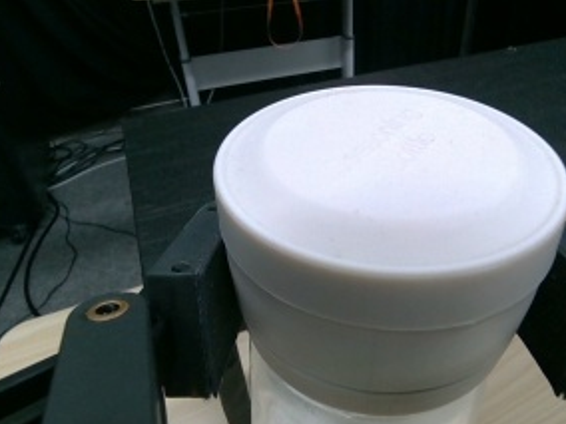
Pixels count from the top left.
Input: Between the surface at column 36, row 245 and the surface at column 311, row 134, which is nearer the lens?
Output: the surface at column 311, row 134
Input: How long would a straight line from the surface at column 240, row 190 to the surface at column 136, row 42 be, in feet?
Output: 7.2 feet
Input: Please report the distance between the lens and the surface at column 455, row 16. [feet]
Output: 7.6 feet
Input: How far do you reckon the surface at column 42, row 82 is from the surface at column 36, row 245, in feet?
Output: 2.7 feet
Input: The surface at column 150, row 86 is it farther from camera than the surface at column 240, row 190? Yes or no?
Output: yes
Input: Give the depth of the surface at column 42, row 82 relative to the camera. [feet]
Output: 6.5 feet
